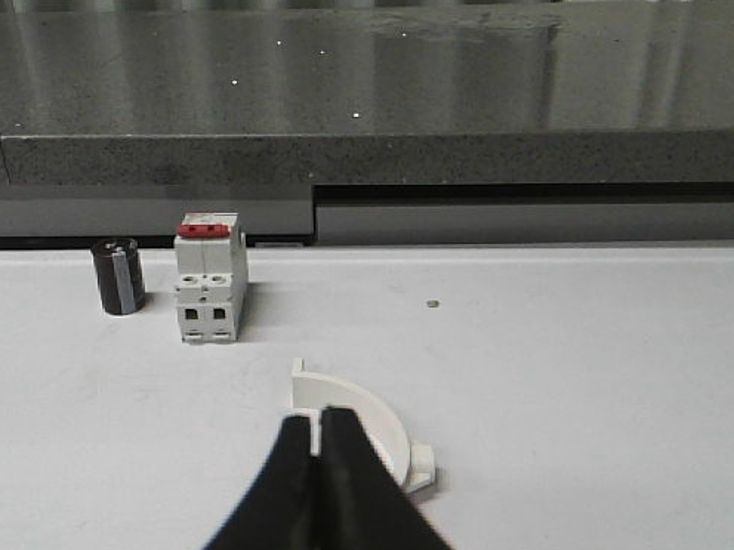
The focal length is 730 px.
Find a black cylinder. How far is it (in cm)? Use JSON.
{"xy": [117, 263], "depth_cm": 47.9}
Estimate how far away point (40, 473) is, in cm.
36.8
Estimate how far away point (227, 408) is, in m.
0.41
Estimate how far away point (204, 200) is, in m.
0.57
